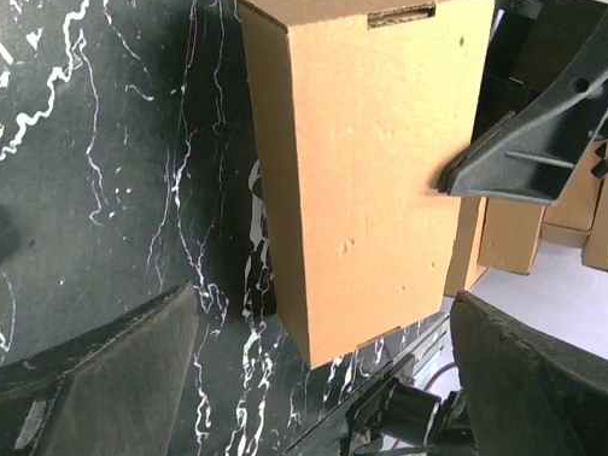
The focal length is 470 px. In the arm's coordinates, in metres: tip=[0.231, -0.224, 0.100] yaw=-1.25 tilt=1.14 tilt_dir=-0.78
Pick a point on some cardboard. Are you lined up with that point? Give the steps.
Cardboard: at (366, 64)
Going straight down, the gripper lands at: (128, 243)
Error right in the image ≈ 0.059 m
Error up in the image ≈ 0.065 m
Image right, in the arm's axes = (cos(yaw), sin(yaw)) = (cos(-1.25), sin(-1.25)) = (0.315, -0.949)
Image up, in the arm's axes = (-sin(yaw), cos(yaw)) = (0.949, 0.315)
Move = error right × image right + error up × image up = 0.059 × (0.315, -0.949) + 0.065 × (0.949, 0.315) = (0.080, -0.036) m
New position = tip + move = (0.231, -0.224) + (0.080, -0.036) = (0.311, -0.260) m
Length of the move = √(0.080² + (-0.036)²) = 0.088 m
Lined up (within 0.02 m)? 0.088 ≥ 0.02, so no
